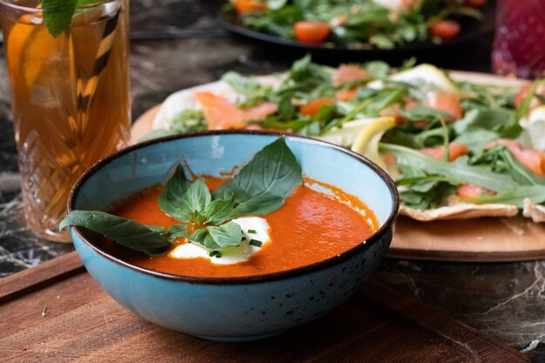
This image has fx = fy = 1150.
Could you estimate how far the lemon wedge near (361, 137) is from the camera (millimetres)? 724 millimetres
What is the distance between the camera and the white cheese near (231, 252) (millimetres)? 556 millimetres
Can u tell how long the basil garnish is
Use millimetres. 126 millimetres
What's the depth of the blue ceramic bowl near (232, 293) in this frame (millimetres)? 514 millimetres
real length of the white cheese near (231, 252) (millimetres)? 49 millimetres
